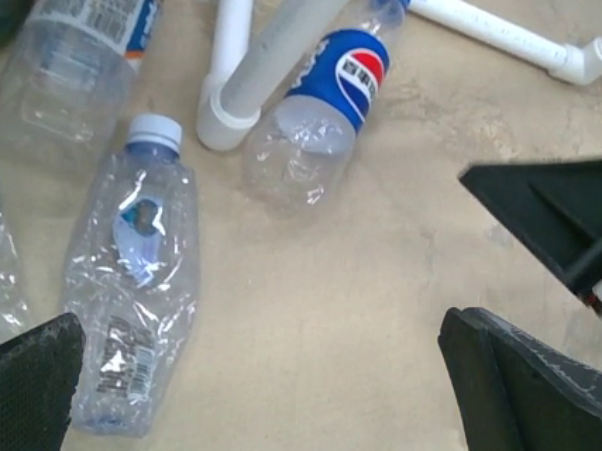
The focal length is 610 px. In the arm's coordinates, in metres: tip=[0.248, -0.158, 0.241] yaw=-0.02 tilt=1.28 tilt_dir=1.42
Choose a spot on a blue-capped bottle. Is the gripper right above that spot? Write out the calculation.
Blue-capped bottle: pixel (299, 147)
Where the gripper would land: (130, 405)
Error right in the image ≈ 0.083 m
Error up in the image ≈ 0.161 m
Image right, in the arm's axes = (cos(yaw), sin(yaw)) = (cos(-0.02), sin(-0.02)) = (1.000, -0.020)
Image up, in the arm's axes = (-sin(yaw), cos(yaw)) = (0.020, 1.000)
Move = error right × image right + error up × image up = 0.083 × (1.000, -0.020) + 0.161 × (0.020, 1.000) = (0.086, 0.159) m
Goal = tip + move = (0.248, -0.158) + (0.086, 0.159) = (0.334, 0.001) m
Length of the move = √(0.086² + 0.159²) = 0.181 m
Lined up (within 0.02 m)? 0.181 ≥ 0.02, so no
